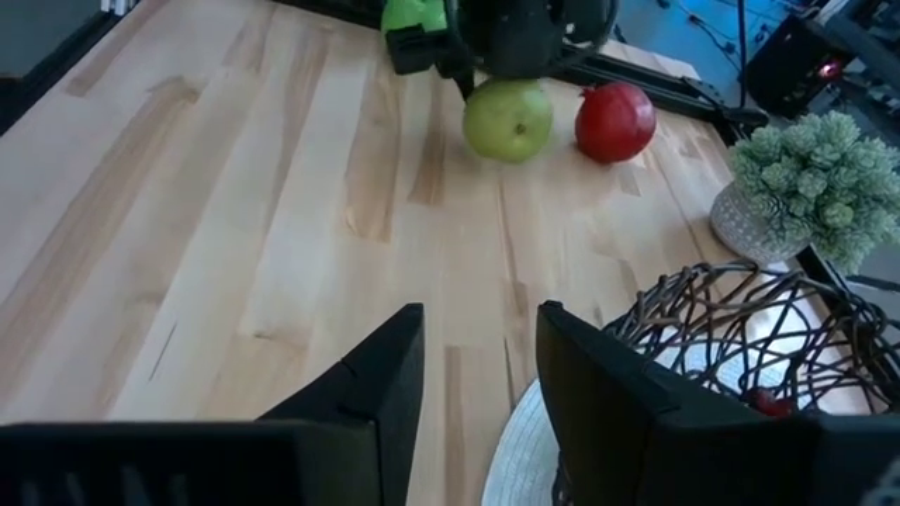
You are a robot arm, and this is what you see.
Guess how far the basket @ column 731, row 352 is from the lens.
31.5cm
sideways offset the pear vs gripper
right by 4.0cm
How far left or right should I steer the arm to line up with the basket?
right by 18.8cm
